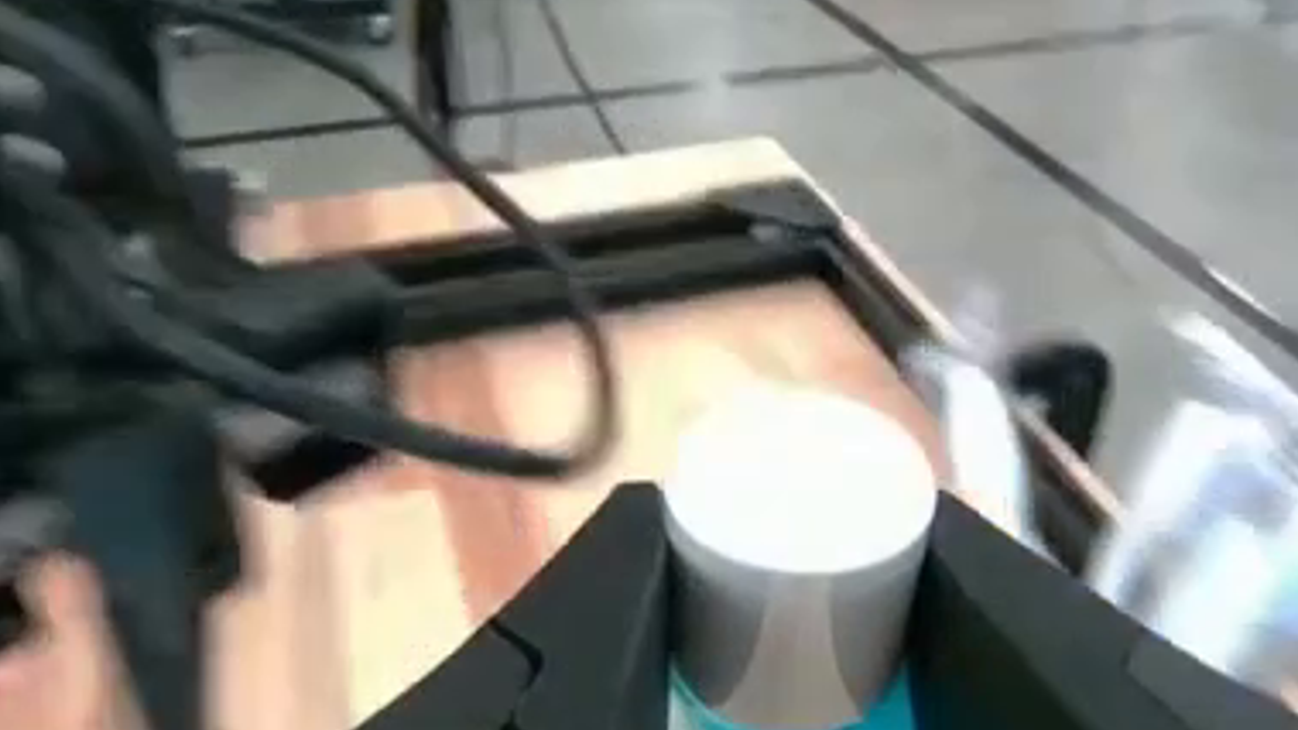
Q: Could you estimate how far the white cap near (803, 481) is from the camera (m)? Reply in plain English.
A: In camera coordinates, the white cap near (803, 481) has a depth of 0.092 m.
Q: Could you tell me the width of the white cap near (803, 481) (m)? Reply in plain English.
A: The real width of the white cap near (803, 481) is roughly 0.020 m.
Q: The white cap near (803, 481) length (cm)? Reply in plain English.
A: Judging from the image, the white cap near (803, 481) is about 2.9 cm long.
